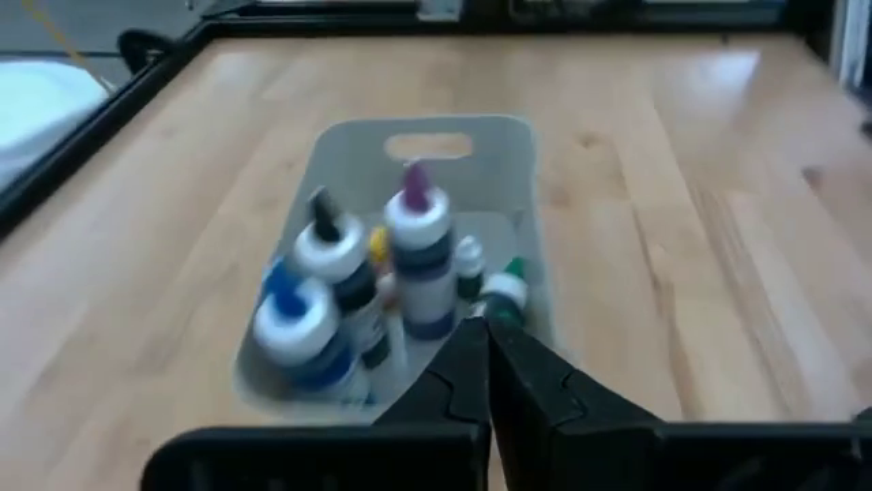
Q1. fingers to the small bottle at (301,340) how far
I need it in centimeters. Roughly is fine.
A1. The small bottle at (301,340) is 9 centimeters away.

